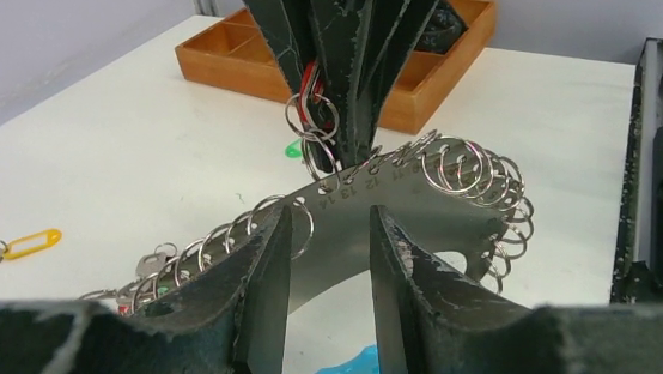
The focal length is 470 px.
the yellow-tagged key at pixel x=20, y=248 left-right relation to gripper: Left
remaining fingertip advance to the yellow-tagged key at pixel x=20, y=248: 12.2 centimeters
